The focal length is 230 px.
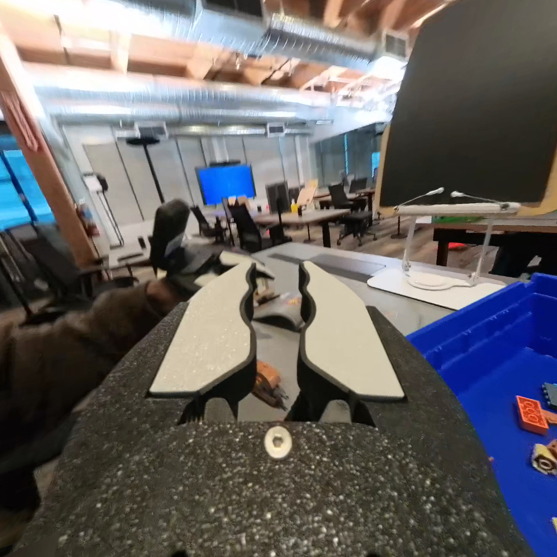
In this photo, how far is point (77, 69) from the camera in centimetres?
330.4

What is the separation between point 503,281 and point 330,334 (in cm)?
59.8

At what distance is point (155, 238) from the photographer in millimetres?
316

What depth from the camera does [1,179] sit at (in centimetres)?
384.5

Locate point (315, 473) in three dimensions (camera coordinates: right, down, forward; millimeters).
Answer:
(7, 38, 45)

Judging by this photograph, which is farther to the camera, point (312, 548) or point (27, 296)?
point (27, 296)

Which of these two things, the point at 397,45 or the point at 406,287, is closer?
the point at 406,287

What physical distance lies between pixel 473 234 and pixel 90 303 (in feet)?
9.005

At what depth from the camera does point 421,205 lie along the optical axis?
0.520 meters

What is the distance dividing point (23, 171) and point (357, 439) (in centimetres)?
611.9

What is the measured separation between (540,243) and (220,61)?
4982 mm

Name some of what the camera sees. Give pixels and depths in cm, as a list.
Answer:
- blue bin [470,340]: 25.7 cm
- orange brick [532,414]: 22.4 cm

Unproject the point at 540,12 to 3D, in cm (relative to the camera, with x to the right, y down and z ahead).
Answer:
(42.4, -43.0, 37.8)

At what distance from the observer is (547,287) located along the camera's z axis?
0.283 metres

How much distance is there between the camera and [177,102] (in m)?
4.102

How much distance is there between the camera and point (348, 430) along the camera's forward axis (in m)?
0.052

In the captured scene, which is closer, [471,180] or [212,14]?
[471,180]

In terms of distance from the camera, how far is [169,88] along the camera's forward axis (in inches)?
151.88
